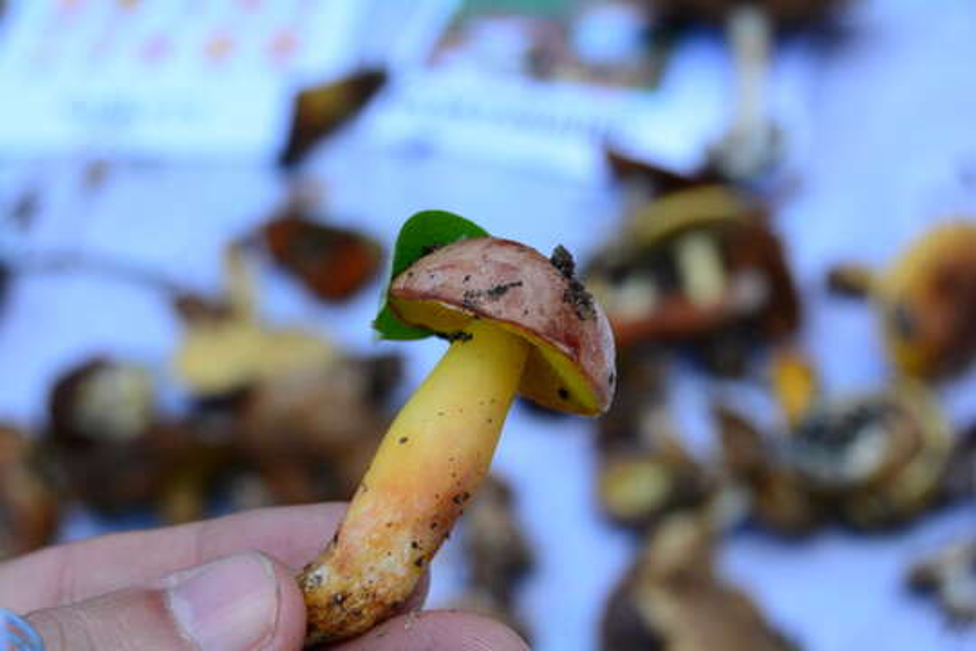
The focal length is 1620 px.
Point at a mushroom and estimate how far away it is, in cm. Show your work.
Pixel: (456, 413)
Edges: (322, 641), (557, 250)
Span in the image = sqrt((557 - 322)^2 + (641 - 250)^2) = 456 px
Real span ≈ 6.2 cm
Depth = focal length * real span / span in the image = 1620 * 6.2 / 456 = 22.0 cm
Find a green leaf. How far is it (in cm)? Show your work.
Pixel: (411, 254)
Edges: (382, 337), (445, 212)
Span in the image = sqrt((445 - 382)^2 + (337 - 212)^2) = 140 px
Real span ≈ 1.9 cm
Depth = focal length * real span / span in the image = 1620 * 1.9 / 140 = 22.0 cm
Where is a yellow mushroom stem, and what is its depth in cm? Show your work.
Pixel: (414, 487)
Edges: (317, 642), (508, 331)
Span in the image = sqrt((508 - 317)^2 + (642 - 331)^2) = 365 px
Real span ≈ 5.0 cm
Depth = focal length * real span / span in the image = 1620 * 5.0 / 365 = 22.2 cm
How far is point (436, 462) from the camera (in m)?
0.222
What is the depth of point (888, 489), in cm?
32.9
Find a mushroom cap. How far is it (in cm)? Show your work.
Pixel: (519, 311)
Edges: (420, 259), (615, 375)
Span in the image = sqrt((615 - 420)^2 + (375 - 259)^2) = 227 px
Real span ≈ 3.0 cm
Depth = focal length * real span / span in the image = 1620 * 3.0 / 227 = 21.4 cm
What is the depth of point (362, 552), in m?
0.223
